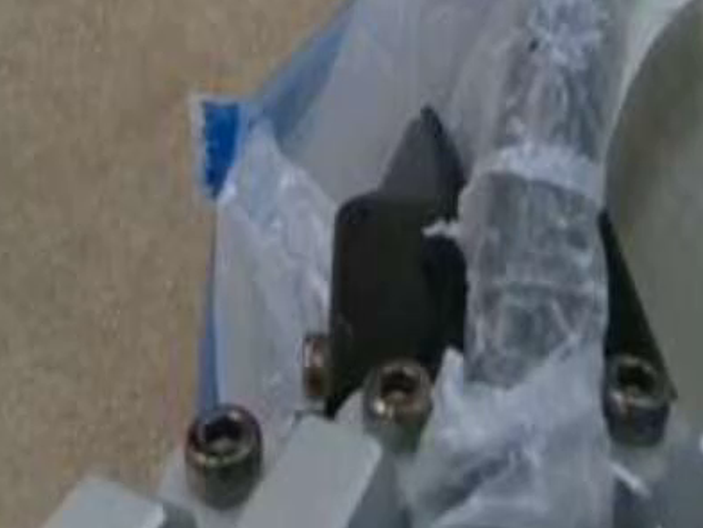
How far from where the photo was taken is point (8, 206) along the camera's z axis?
43.8cm

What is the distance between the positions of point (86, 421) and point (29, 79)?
0.14 meters

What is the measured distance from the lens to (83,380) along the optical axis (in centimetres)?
42.2

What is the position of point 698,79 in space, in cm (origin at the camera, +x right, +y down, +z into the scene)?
(6.3, -2.5, 15.5)

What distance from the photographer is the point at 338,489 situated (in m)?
0.09

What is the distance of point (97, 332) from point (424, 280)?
34.1 cm

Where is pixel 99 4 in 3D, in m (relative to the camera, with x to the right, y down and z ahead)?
(-0.139, -0.108, 0.482)

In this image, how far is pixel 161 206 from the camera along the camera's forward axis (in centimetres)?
45.4

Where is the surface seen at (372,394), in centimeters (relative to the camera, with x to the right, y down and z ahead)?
(0.3, 1.1, 10.2)

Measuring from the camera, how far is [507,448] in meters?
0.09

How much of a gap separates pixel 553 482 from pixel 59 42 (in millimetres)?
431

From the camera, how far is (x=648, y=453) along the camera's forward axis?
100 millimetres

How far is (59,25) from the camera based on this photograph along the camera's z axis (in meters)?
0.47

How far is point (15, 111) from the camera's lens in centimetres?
45.3

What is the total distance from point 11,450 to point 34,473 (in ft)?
0.04

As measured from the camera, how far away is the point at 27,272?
1.413 feet
